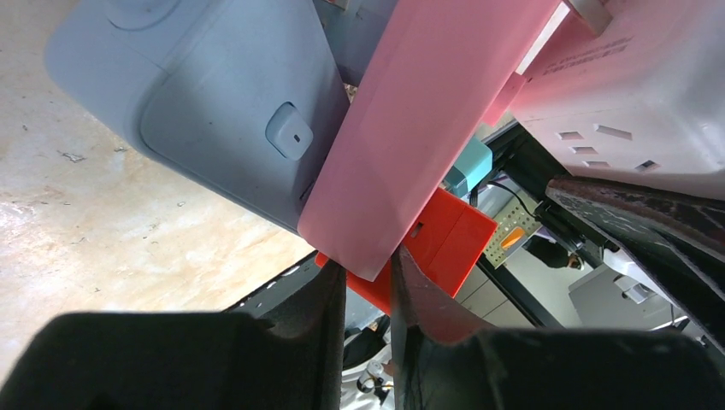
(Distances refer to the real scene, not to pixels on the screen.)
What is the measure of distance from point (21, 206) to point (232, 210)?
7.8 centimetres

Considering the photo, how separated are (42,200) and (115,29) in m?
0.08

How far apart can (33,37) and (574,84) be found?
0.395 feet

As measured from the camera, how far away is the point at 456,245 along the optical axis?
15.2 centimetres

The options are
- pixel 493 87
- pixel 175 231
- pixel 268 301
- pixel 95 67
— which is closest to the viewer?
pixel 95 67

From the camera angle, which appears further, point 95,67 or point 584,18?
point 584,18

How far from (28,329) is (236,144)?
0.14m

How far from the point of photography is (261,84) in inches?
3.02

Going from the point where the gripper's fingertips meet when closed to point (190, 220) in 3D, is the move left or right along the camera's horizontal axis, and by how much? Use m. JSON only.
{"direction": "left", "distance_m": 0.077}

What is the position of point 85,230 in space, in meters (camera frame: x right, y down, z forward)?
(-0.097, 0.009, 0.125)

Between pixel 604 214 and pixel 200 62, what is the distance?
118mm

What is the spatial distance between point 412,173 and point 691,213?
6.5 centimetres

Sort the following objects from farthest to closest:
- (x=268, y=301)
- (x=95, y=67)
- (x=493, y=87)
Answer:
(x=268, y=301) → (x=493, y=87) → (x=95, y=67)

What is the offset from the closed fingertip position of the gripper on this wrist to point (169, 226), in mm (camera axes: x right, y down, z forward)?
(-82, -10, 3)

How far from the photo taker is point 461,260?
152mm

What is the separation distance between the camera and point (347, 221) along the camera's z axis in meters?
0.11

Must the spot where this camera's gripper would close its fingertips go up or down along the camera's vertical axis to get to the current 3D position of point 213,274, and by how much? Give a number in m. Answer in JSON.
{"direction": "down", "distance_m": 0.020}

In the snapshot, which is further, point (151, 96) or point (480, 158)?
point (480, 158)

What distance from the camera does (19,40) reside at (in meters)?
0.08

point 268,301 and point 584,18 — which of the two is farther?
point 268,301

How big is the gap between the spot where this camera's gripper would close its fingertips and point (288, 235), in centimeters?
9.8

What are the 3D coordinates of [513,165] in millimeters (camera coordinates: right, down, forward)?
(157, -43, 400)

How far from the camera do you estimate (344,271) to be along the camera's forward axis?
0.403 feet

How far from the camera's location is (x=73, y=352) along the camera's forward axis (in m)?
0.03

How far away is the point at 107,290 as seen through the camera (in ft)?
0.52

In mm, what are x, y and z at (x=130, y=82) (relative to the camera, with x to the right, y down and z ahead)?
(-39, -20, 60)

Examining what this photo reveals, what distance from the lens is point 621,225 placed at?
113mm
